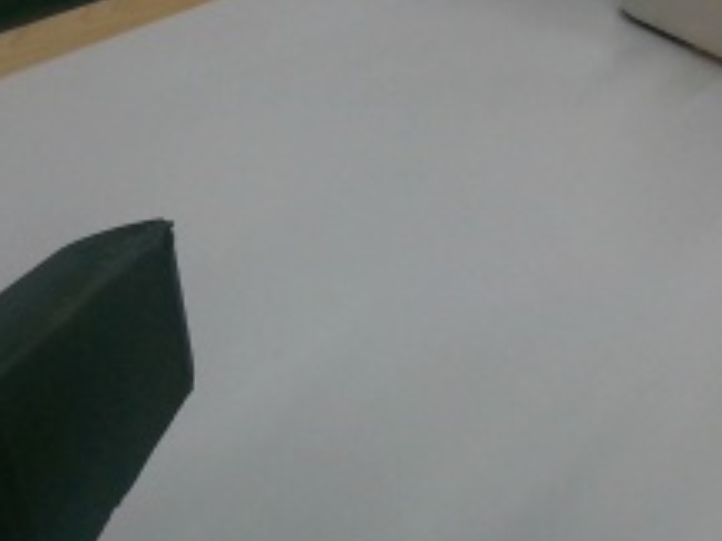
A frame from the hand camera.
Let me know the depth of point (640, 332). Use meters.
0.257 m

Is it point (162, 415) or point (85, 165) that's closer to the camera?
point (162, 415)

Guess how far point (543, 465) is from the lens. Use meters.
0.222 m

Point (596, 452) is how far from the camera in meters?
0.224 m

